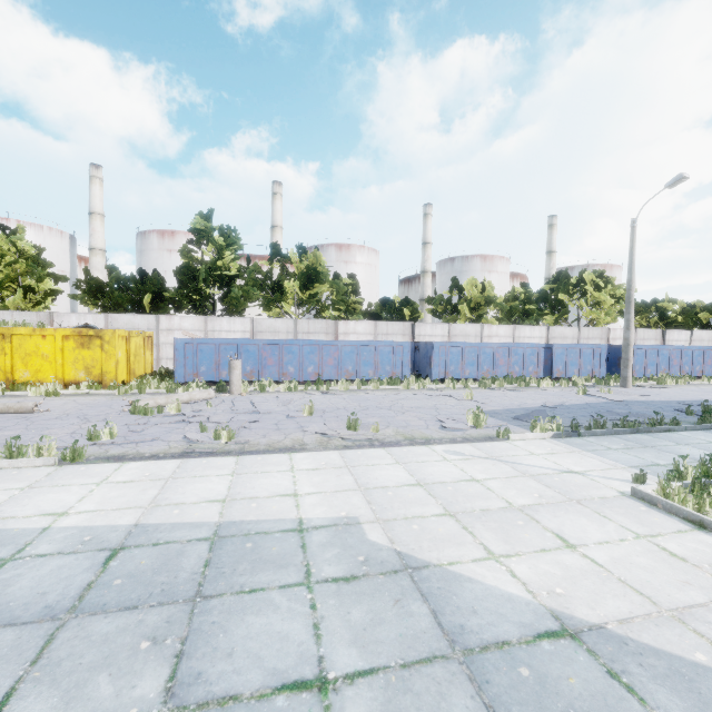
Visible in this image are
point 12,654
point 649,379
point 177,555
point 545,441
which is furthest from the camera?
point 649,379

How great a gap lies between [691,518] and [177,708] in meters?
6.03

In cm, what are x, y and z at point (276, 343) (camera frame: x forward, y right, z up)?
(1766, -395, 63)

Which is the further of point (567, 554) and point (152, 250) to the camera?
point (152, 250)

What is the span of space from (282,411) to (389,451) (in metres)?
5.08

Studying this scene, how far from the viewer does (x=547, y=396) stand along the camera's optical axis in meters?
15.5

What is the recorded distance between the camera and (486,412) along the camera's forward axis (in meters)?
11.9

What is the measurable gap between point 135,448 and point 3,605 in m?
4.62

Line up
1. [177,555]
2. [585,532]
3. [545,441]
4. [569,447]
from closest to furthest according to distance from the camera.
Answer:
[177,555] → [585,532] → [569,447] → [545,441]

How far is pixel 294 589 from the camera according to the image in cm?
332

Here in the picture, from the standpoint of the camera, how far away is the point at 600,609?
313 centimetres

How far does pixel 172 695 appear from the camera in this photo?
2.31 metres

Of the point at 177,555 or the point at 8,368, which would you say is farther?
the point at 8,368

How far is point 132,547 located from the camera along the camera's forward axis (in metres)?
3.93

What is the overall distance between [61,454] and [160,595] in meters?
4.97

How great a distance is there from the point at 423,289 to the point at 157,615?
60245mm

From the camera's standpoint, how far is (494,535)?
429cm

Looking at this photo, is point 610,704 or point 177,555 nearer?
point 610,704

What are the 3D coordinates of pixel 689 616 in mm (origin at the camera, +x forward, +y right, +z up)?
(3055, 2859, -2239)

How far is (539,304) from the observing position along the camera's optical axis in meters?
35.7

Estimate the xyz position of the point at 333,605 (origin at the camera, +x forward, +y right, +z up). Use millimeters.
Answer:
(3119, -200, -2188)

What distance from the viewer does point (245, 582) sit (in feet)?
11.2

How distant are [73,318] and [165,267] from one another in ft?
102
